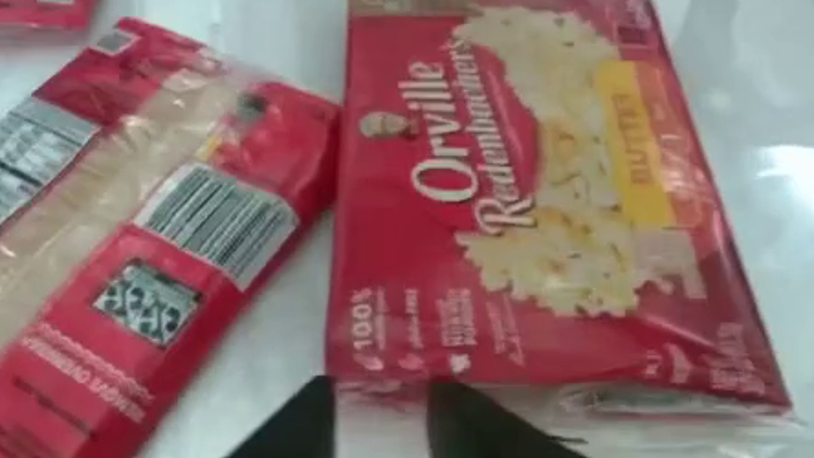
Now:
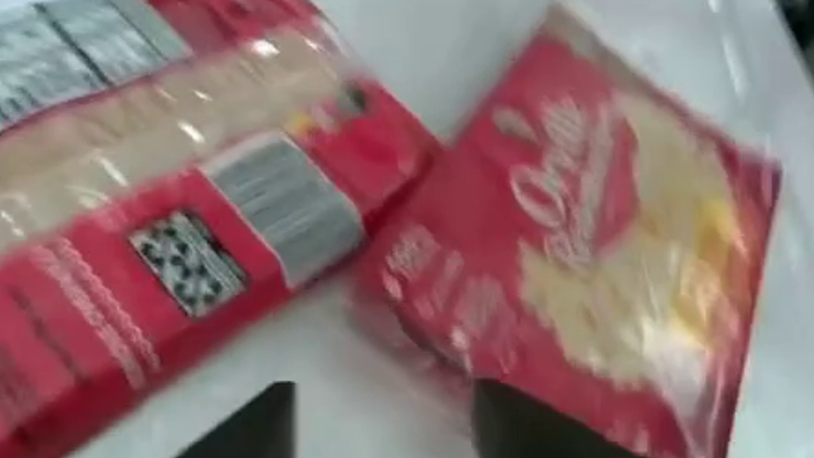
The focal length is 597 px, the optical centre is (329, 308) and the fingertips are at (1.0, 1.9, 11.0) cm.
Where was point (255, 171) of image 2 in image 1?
[181, 204]
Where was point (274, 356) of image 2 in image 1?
[252, 355]
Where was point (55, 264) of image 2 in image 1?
[42, 347]
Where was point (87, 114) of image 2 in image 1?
[31, 218]
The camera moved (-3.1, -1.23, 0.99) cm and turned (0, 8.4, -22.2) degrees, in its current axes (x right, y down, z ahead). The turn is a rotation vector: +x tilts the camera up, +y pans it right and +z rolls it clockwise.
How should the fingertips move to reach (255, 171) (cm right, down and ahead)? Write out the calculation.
Same point in image 1: (181, 204)
Lens distortion: small
Without the rotation = (181, 204) rotated by (0, -8.4, 22.2) degrees = (140, 132)
Shift in x = 140 - 255 = -115 px
Pixels from centre = 140 - 329 = -189 px
Depth = (focal length × move right - pixels from centre × move ahead) / shift = (597 × (-3.1) - (-189) × 0.99) / (-115) = (-1850.7 - (-187.11)) / (-115) = -1663.59 / (-115) = 14.5 cm
Right of the camera = (x - centre x) × depth / focal length = (255 - 329) × 14.5 / 597 = -1.8 cm
Down from the camera = (y - centre y) × depth / focal length = (171 - 308) × 14.5 / 597 = -3.3 cm
From the fingertips = (right, down, depth) - fingertips = (-1.8, -3.3, 14.5) - (1.0, 1.9, 11.0) = (-2.8, -5.2, 3.5) cm
Between the fingers? no
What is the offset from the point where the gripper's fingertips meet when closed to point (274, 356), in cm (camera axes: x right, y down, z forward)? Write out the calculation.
Same point in image 1: (252, 355)
Lens distortion: small
Without the rotation = (252, 355) rotated by (0, -8.4, 22.2) degrees = (150, 306)
Shift in x = 150 - 274 = -124 px
Pixels from centre = 150 - 329 = -179 px
Depth = (focal length × move right - pixels from centre × move ahead) / shift = (597 × (-3.1) - (-179) × 0.99) / (-124) = (-1850.7 - (-177.21)) / (-124) = -1673.49 / (-124) = 13.5 cm
Right of the camera = (x - centre x) × depth / focal length = (274 - 329) × 13.5 / 597 = -1.2 cm
Down from the camera = (y - centre y) × depth / focal length = (356 - 308) × 13.5 / 597 = 1.1 cm
From the fingertips = (right, down, depth) - fingertips = (-1.2, 1.1, 13.5) - (1.0, 1.9, 11.0) = (-2.2, -0.8, 2.5) cm
Between the fingers? no
